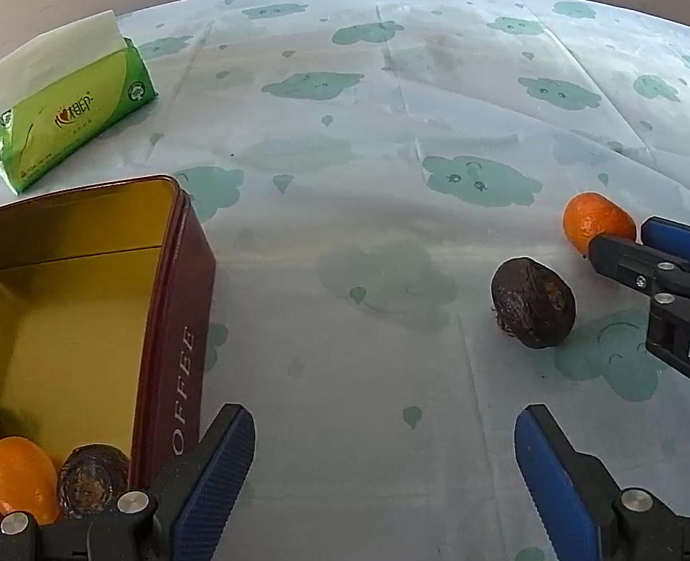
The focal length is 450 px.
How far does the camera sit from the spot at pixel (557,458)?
roughly 8.2 centimetres

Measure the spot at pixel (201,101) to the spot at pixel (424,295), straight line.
roughly 22.7 centimetres

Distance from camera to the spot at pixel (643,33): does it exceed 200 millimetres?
yes

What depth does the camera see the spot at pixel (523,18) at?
roughly 38.3 centimetres

